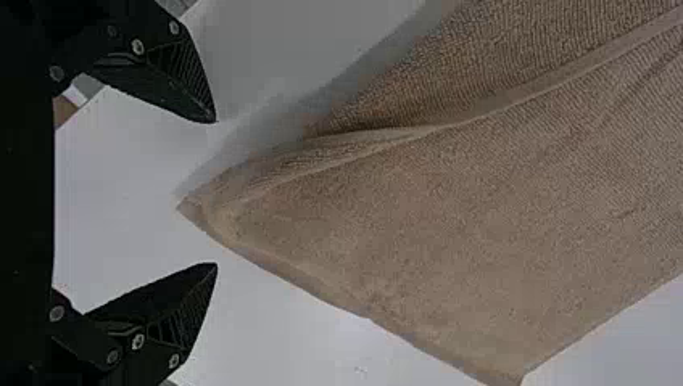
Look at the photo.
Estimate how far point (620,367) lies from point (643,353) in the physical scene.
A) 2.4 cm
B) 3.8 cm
A)
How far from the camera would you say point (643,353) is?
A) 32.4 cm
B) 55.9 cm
A)
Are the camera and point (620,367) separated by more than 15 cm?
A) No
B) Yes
B)
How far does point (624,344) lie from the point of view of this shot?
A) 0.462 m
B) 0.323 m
B)
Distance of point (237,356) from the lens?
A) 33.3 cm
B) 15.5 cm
A)
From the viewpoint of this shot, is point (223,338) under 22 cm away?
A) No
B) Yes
A)
